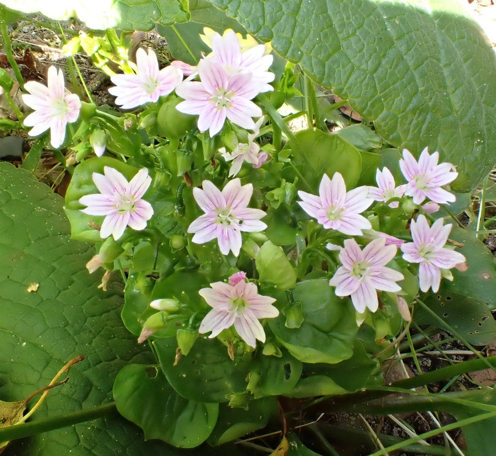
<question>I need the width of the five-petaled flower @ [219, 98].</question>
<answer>About 20 millimetres.</answer>
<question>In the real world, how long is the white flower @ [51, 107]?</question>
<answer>close to 20 millimetres</answer>
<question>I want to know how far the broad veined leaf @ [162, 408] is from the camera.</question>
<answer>It's about 190 millimetres away.</answer>
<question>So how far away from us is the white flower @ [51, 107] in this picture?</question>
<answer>I'd say 168 millimetres.</answer>
